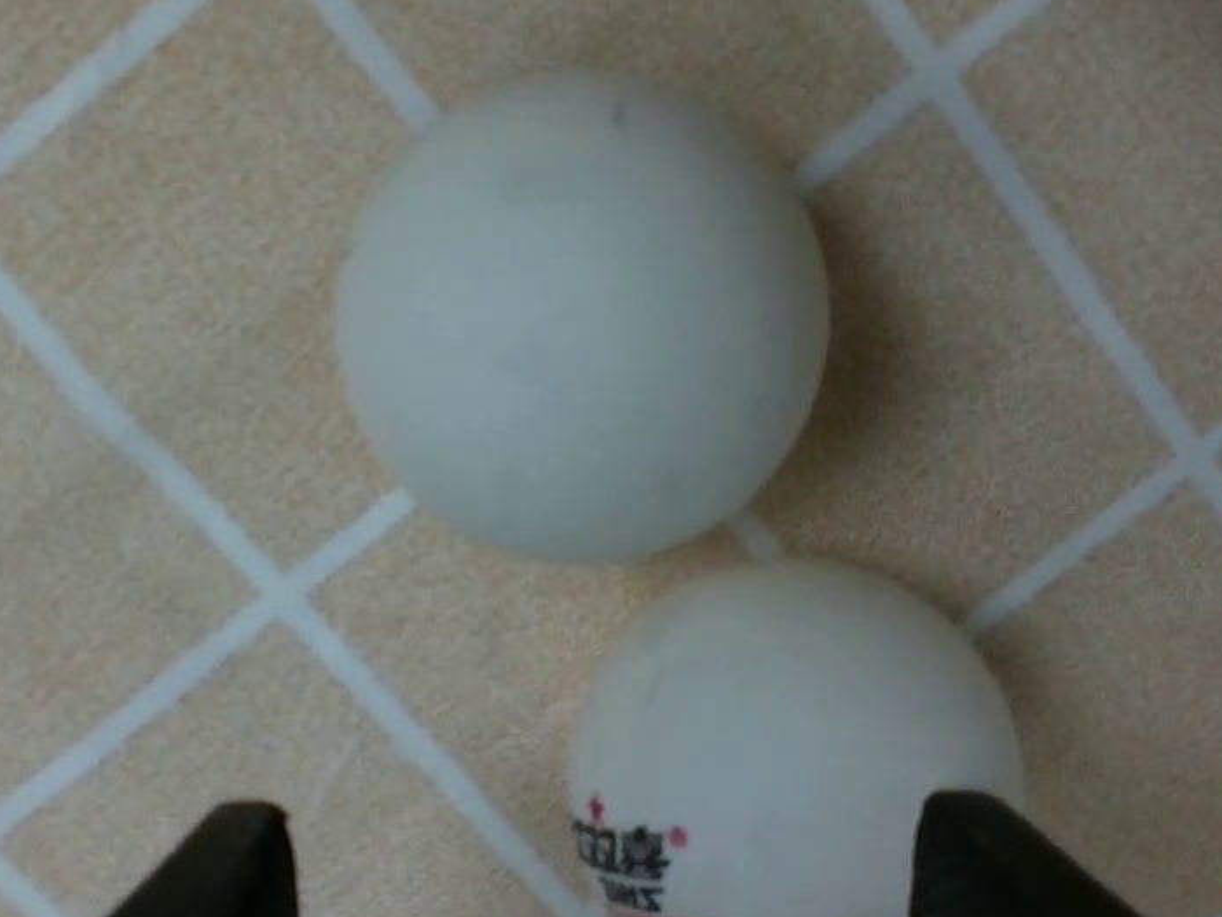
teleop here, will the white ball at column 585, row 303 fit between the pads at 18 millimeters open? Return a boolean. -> False
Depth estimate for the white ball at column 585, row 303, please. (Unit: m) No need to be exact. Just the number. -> 0.11
